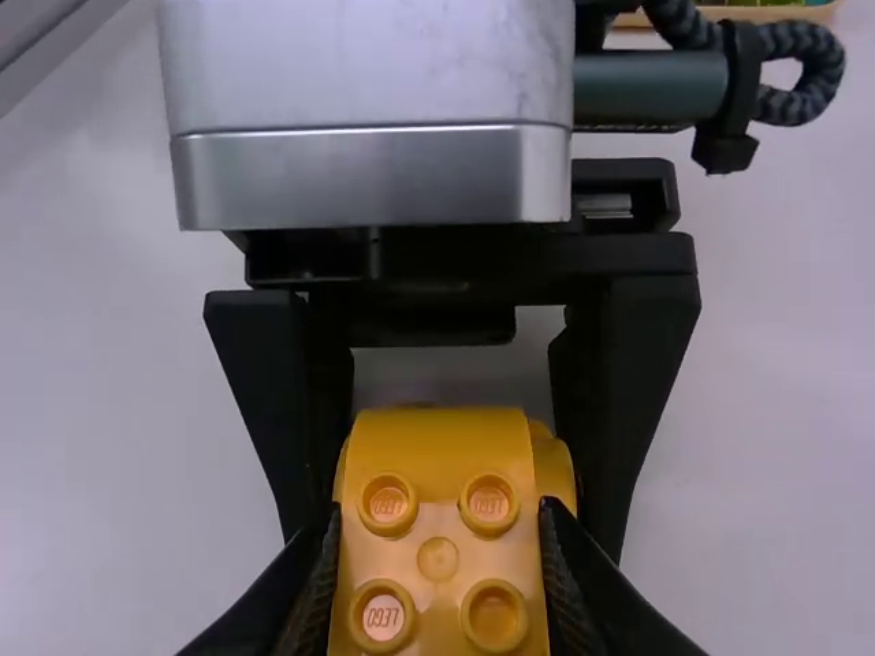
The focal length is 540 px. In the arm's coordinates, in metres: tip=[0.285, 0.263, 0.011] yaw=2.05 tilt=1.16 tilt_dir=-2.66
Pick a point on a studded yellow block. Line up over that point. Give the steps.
Studded yellow block: at (439, 488)
Spot straight below the gripper: (443, 530)
Offset right in the picture ≈ -0.001 m
Offset up in the picture ≈ 0.005 m
Picture right, in the arm's axes = (cos(yaw), sin(yaw)) = (cos(2.05), sin(2.05)) = (-0.461, 0.887)
Picture up, in the arm's axes = (-sin(yaw), cos(yaw)) = (-0.887, -0.461)
Move = offset right * picture right + offset up * picture up = -0.001 * (-0.461, 0.887) + 0.005 * (-0.887, -0.461) = (-0.004, -0.003) m
Goal = tip + move = (0.285, 0.263) + (-0.004, -0.003) = (0.281, 0.260) m
Distance to move = sqrt((-0.004)^2 + (-0.003)^2) = 0.005 m
Already lined up (within 0.02 m)? 0.005 < 0.02, so yes
